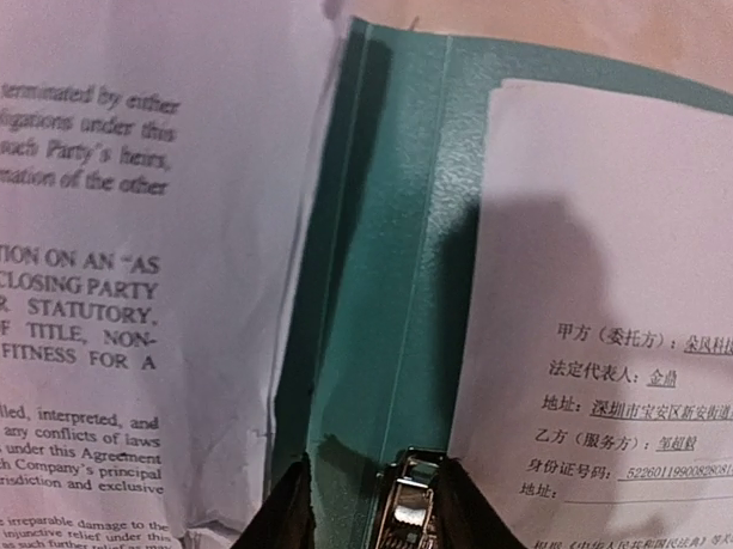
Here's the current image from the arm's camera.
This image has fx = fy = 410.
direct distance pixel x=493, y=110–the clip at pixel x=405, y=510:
10.5 cm
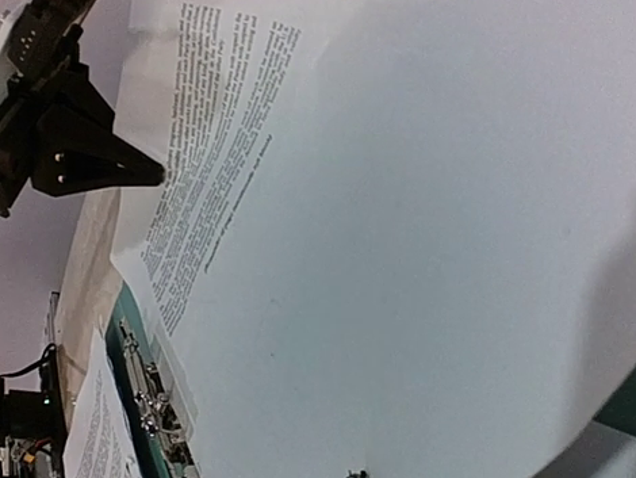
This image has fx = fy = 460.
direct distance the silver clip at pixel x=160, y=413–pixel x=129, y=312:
9.1 cm
